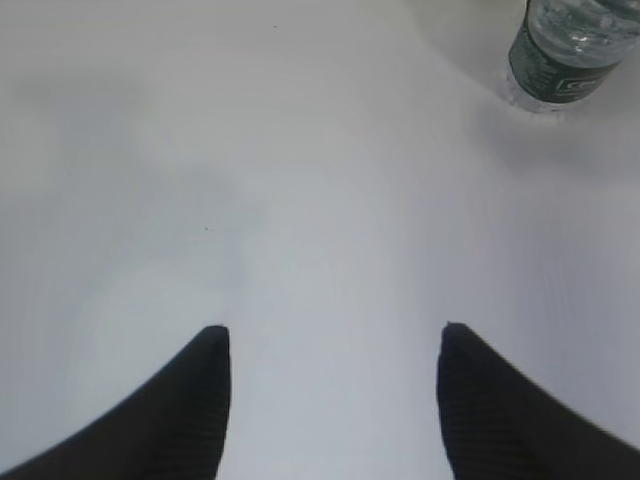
Prompt: The surface at (355,125) — depth? Use a full sentence.
Response: The distance between the lens and the surface at (355,125) is 14.6 inches.

Prompt: Estimate the camera's range to the surface at (427,81). Use a full sentence.
Response: The surface at (427,81) lies at roughly 14.3 inches from the camera.

Prompt: Report the depth value at the surface at (532,50). Use a full sentence.
Response: The estimated depth of the surface at (532,50) from the camera is 11.2 inches.

Prompt: Between the surface at (614,335) and the surface at (62,99), how far is it? Use a full sentence.
Response: As the crow flies, the surface at (62,99) to the surface at (614,335) is 17.5 inches.

Prompt: For the surface at (140,459) and the surface at (62,99), whose distance to the camera is larger? Use a full sentence.
Response: Of the surface at (140,459) and the surface at (62,99), the one sitting further away is the surface at (62,99).

Prompt: What is the direct line distance between the surface at (427,81) and the surface at (467,225)? Use a full sentence.
Response: In the real scene, the surface at (427,81) and the surface at (467,225) are separated by 4.2 inches, point to point.

Prompt: How far is the surface at (467,225) from me, looking through this camera? Use a full sentence.
Response: Along the camera's viewing axis, the surface at (467,225) is 13.8 inches out.

